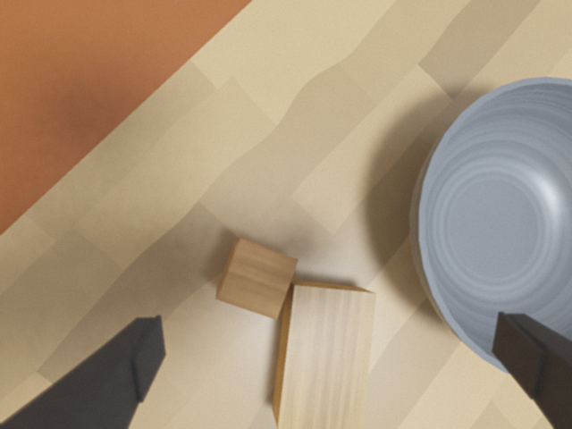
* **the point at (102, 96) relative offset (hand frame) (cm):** 10 left, then 6 up, then 10 forward
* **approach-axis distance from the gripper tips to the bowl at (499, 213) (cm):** 12
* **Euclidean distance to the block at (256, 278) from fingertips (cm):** 7
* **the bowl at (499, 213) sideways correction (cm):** 11 right
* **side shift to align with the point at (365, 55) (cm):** 3 right
